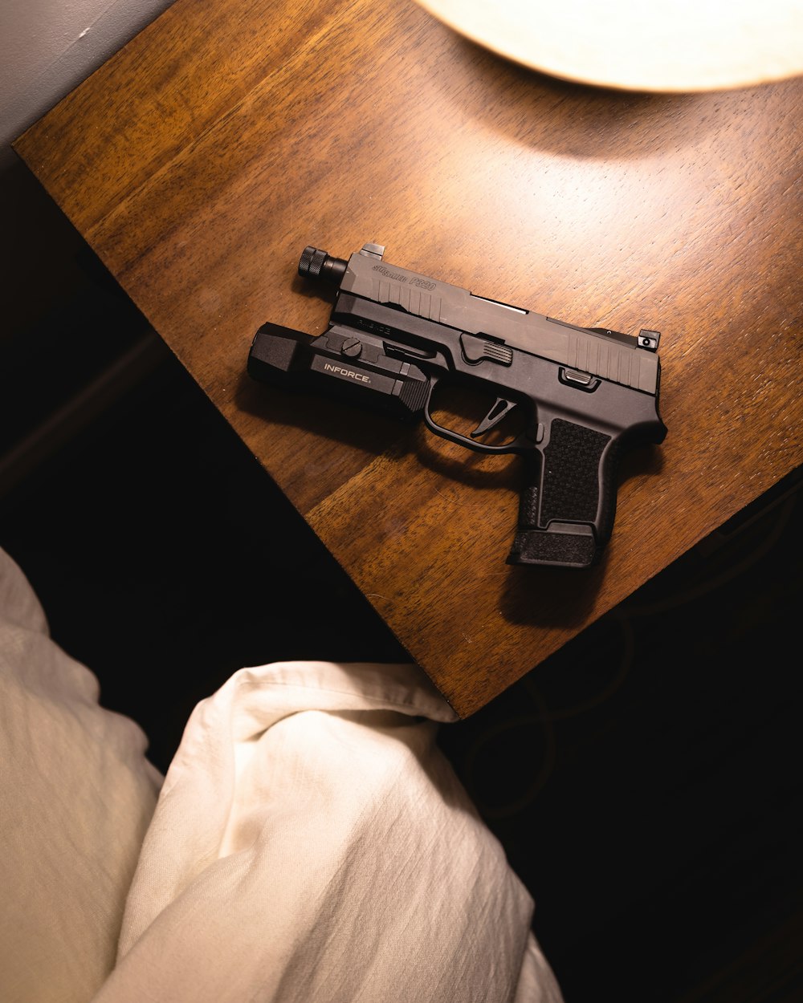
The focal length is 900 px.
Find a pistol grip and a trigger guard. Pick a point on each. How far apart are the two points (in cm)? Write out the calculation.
Pistol grip: pixel (567, 497), depth ~ 46.0 cm
Trigger guard: pixel (466, 438), depth ~ 46.5 cm
Gap across the image ~ 6.0 cm
Depth gap = 46.5 - 46.0 = 0.5 cm
Straight-line distance = sqrt(gap across the image**2 + depth gap**2) = sqrt(6.0**2 + 0.5**2) = 6.0 cm
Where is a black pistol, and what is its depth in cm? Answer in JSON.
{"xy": [495, 361], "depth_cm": 47.0}
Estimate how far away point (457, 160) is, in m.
0.491
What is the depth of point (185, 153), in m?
0.492
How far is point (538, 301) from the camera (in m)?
0.485
